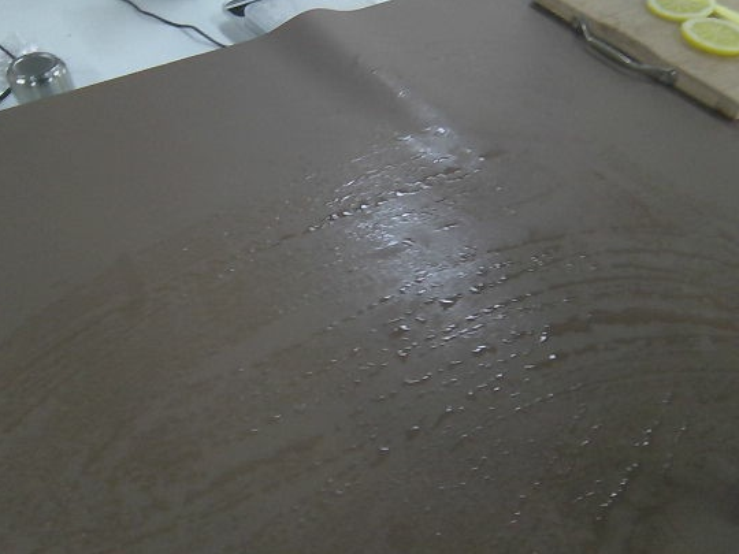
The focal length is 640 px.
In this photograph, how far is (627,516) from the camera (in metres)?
0.300

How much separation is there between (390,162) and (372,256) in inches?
3.70

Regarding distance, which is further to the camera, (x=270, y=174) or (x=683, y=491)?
(x=270, y=174)

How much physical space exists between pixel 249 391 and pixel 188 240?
0.122 metres

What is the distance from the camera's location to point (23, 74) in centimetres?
62.1

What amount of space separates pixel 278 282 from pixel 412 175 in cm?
13.3

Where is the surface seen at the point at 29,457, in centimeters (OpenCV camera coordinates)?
(-16.7, 8.9, 31.0)

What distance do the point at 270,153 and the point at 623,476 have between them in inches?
12.33

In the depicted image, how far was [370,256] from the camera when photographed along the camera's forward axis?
40.3 centimetres

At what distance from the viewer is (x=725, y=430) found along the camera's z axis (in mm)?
331

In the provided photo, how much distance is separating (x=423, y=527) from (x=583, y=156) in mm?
306

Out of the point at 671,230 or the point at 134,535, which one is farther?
the point at 671,230

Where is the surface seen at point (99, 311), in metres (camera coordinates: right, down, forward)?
(-0.157, 0.020, 0.369)

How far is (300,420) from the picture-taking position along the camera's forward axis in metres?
0.327

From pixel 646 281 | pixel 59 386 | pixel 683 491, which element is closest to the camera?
pixel 683 491

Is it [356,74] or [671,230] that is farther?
[356,74]

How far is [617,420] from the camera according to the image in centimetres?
33.3

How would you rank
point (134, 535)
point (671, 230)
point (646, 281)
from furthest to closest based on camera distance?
point (671, 230)
point (646, 281)
point (134, 535)

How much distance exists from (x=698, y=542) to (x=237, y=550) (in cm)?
21.2

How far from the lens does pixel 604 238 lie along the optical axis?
1.377 feet

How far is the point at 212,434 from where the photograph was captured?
12.63 inches

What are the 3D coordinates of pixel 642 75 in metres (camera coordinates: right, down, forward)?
(0.234, -0.172, 0.548)

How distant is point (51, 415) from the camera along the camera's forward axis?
12.82 inches
